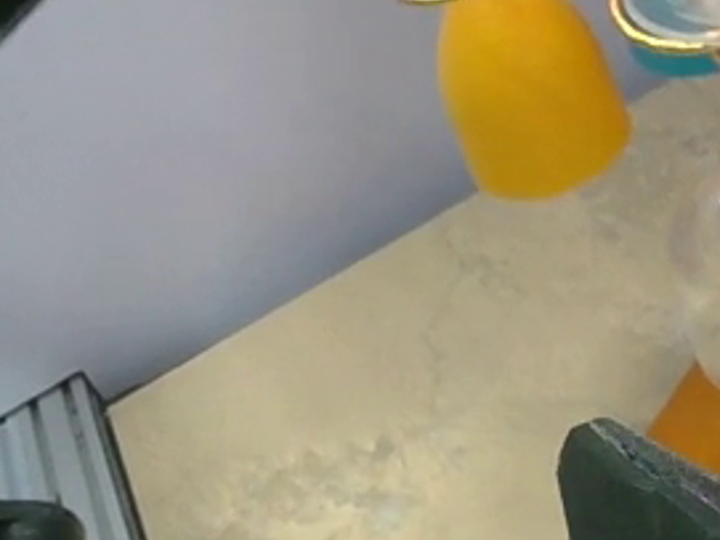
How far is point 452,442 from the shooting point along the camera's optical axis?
721mm

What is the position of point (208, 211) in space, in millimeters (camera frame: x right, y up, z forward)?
(-115, 43, 865)

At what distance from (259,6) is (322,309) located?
22.3cm

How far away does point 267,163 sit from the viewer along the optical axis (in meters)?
0.861

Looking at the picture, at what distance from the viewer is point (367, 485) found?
719 mm

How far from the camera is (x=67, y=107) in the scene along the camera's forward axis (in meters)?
0.784

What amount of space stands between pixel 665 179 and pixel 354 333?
238 mm

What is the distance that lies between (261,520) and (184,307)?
8.94 inches

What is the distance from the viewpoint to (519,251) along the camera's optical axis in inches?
32.52

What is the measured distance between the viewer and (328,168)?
34.79 inches

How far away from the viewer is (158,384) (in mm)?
869

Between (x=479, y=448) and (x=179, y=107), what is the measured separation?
1.041ft

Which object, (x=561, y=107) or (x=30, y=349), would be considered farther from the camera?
(x=30, y=349)

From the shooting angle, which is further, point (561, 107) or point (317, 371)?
point (317, 371)

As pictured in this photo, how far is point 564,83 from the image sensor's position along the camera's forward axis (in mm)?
547

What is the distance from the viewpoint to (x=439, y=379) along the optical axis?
2.504 ft

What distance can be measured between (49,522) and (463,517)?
239mm

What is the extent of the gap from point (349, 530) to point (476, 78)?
295 millimetres

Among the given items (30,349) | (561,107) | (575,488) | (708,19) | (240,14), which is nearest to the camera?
(575,488)

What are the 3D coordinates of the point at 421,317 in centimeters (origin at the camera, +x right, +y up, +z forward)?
(4.0, -3.4, 81.4)

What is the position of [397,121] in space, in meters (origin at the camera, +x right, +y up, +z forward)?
(0.025, 0.111, 0.883)

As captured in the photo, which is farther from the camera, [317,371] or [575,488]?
[317,371]

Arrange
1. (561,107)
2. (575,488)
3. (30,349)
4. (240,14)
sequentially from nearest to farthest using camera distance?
(575,488) < (561,107) < (240,14) < (30,349)
